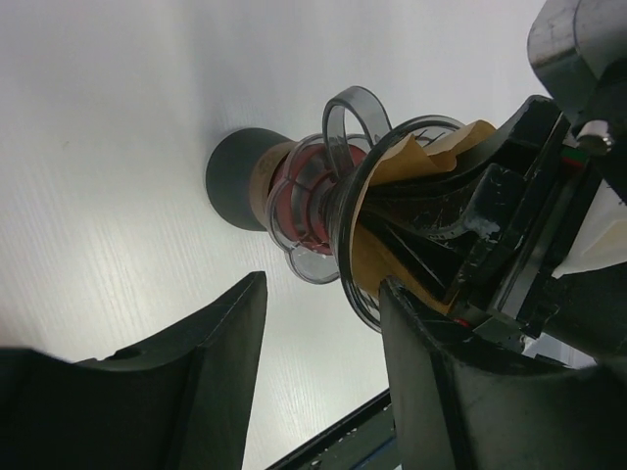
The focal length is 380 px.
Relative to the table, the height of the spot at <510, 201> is 260 millimeters.
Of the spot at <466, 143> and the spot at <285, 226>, the spot at <285, 226> is lower.
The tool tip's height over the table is 208 millimeters.
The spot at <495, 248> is 258 millimeters above the table.
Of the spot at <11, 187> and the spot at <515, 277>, the spot at <11, 187> is lower.
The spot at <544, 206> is 266 millimeters above the table.
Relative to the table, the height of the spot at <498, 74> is 0 millimeters.
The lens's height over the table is 324 millimeters.
